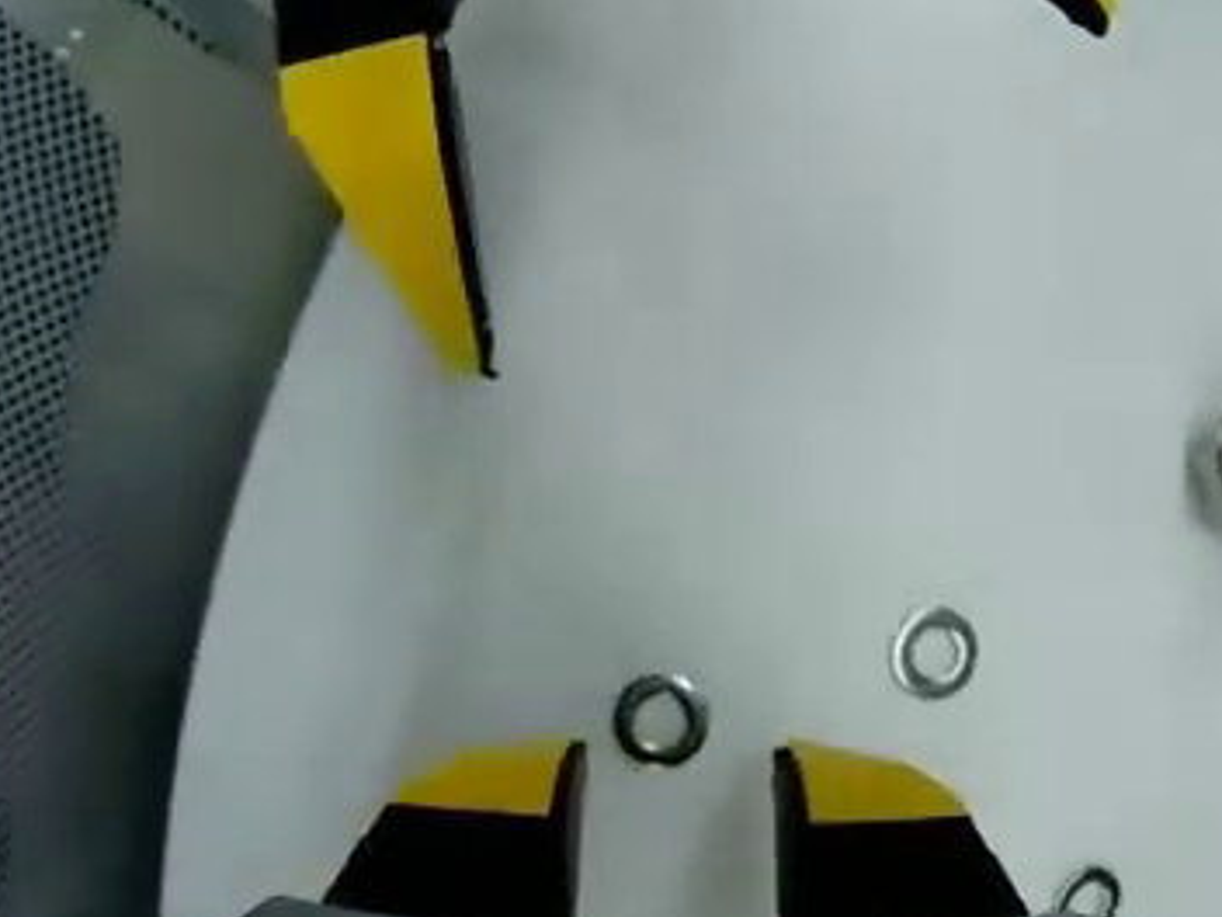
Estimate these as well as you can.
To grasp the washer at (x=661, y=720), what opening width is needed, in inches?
I'd put it at 0.7 inches.

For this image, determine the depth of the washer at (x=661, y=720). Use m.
0.138 metres from the camera.

